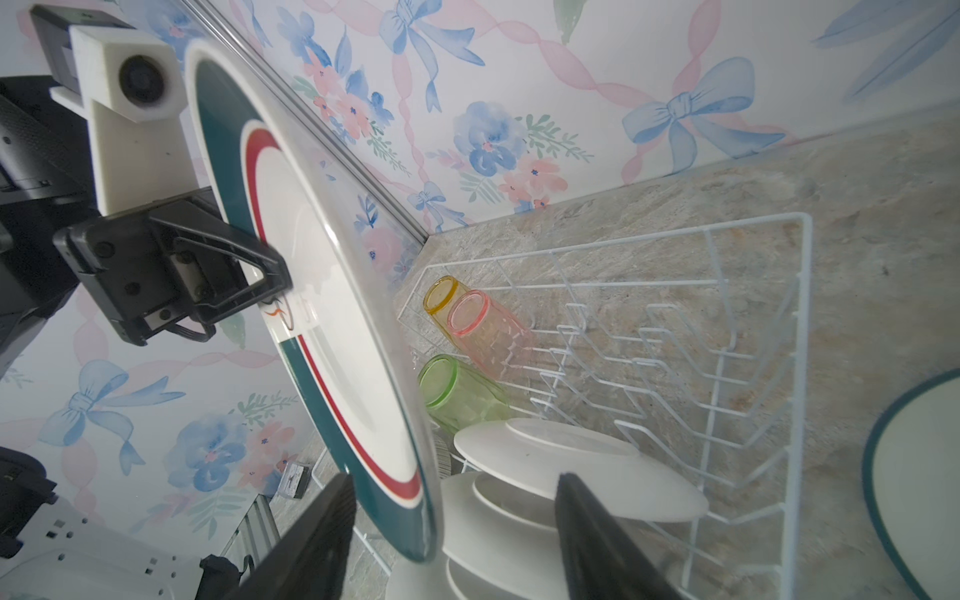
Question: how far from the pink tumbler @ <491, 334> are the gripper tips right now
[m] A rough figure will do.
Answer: 0.31 m

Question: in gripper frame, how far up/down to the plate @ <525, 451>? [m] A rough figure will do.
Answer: 0.09 m down

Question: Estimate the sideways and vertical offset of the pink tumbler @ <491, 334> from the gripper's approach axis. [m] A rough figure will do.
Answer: 0.05 m to the right, then 0.13 m down

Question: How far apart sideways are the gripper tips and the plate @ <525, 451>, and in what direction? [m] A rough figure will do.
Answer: 0.05 m to the right

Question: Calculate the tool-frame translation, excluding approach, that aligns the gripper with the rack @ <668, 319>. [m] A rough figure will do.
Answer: 0.23 m to the right, then 0.09 m down

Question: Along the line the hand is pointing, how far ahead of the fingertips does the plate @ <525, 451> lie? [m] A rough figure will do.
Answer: 0.09 m

